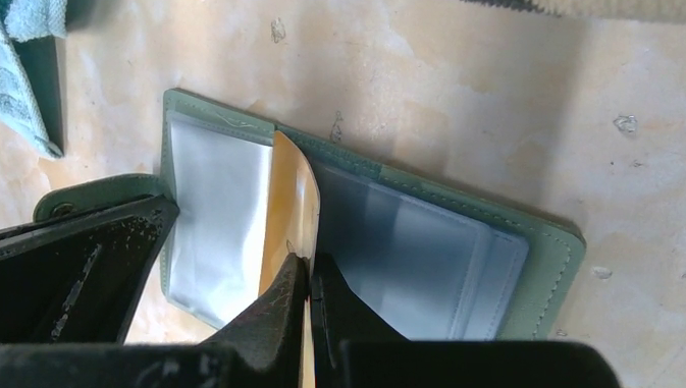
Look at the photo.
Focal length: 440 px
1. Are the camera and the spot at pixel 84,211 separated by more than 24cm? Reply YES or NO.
NO
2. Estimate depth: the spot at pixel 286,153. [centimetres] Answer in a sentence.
It's about 15.1cm away.
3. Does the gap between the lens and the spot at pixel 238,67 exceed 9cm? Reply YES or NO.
YES
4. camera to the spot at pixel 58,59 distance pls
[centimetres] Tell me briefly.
Maybe 21.3cm.
